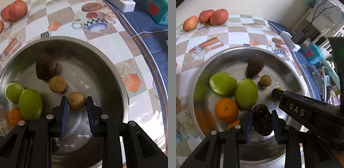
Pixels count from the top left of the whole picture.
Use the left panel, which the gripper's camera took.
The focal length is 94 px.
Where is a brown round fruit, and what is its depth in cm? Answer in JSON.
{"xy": [77, 101], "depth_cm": 11.7}
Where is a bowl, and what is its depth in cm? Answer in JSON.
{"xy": [114, 75], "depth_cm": 11.0}
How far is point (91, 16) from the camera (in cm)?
17.8
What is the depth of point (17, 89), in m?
0.13
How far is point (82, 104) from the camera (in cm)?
11.8
